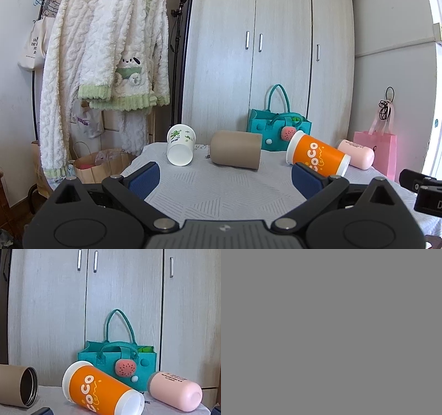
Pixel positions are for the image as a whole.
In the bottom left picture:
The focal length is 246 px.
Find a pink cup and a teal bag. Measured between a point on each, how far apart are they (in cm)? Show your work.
Pink cup: pixel (176, 391), depth: about 44.8 cm
Teal bag: pixel (121, 360), depth: about 87.5 cm
Difference across the image: about 12.3 cm
Depth difference = 87.5 - 44.8 = 42.7 cm
Distance = sqrt(difference across the image^2 + depth difference^2) = sqrt(12.3^2 + 42.7^2) = 44.4 cm
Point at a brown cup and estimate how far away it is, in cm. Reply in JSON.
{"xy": [8, 385], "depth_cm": 38.3}
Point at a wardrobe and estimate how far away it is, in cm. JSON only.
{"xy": [121, 272], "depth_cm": 104.6}
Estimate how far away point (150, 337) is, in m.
1.112
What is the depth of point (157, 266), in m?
1.075
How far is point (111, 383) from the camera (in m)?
0.391
